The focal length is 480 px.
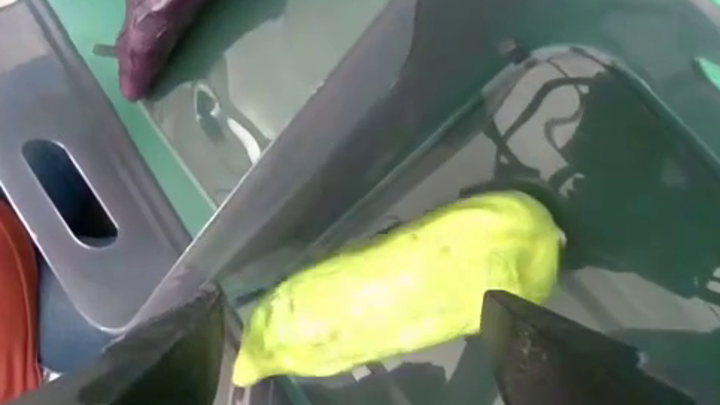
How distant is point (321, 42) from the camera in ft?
0.663

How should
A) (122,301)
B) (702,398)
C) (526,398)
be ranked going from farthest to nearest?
(122,301), (526,398), (702,398)

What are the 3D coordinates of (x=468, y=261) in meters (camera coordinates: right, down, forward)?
(0.029, 0.016, 0.132)

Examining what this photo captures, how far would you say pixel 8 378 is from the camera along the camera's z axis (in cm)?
51.6

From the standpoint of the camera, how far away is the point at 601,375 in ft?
0.229

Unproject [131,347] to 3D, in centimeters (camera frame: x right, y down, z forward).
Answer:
(-3.5, 2.2, 7.0)

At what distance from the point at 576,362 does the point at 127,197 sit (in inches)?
8.13

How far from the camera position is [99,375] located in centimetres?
6.1

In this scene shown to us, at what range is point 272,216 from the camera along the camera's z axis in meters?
0.141

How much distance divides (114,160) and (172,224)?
4.2cm

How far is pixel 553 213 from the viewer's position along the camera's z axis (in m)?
0.168

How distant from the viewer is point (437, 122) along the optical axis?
0.173 metres

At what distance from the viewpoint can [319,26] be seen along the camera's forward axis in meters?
0.201

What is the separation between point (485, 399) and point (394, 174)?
9.1 centimetres

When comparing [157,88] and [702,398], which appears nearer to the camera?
[702,398]

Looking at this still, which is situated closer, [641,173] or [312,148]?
[312,148]
